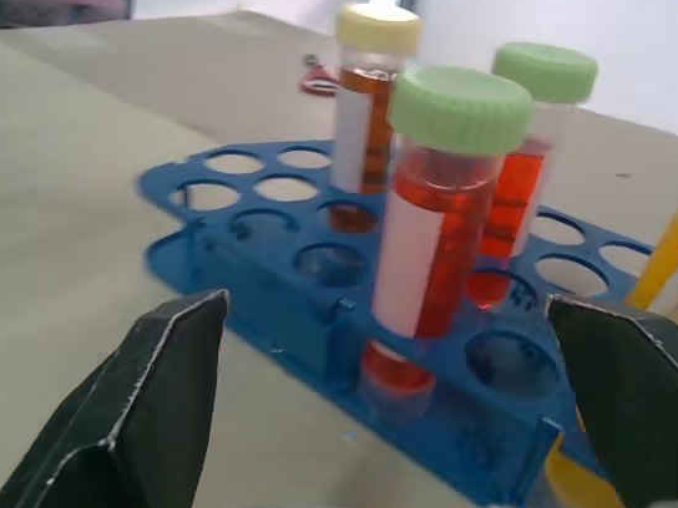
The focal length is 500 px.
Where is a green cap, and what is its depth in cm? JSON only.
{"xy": [454, 110], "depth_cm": 11.8}
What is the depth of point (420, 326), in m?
0.154
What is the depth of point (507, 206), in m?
0.186
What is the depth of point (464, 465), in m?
0.161
